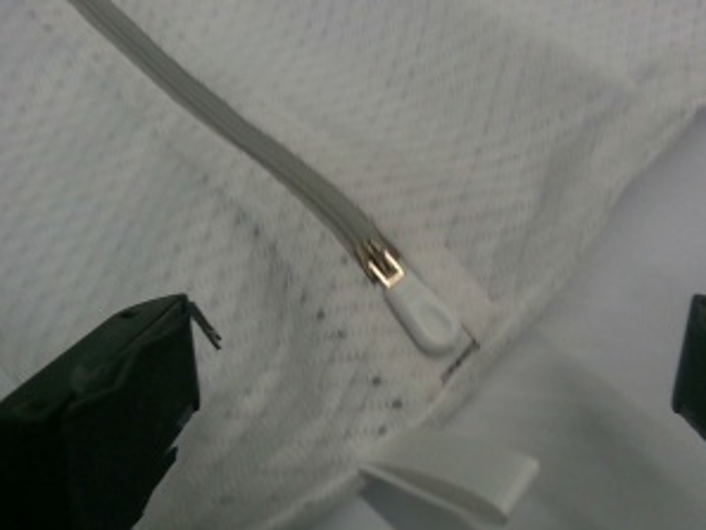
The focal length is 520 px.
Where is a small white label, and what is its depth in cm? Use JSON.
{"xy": [455, 483], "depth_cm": 10.0}
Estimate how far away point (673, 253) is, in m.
0.137
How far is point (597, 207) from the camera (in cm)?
13.8
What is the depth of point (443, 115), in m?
0.154
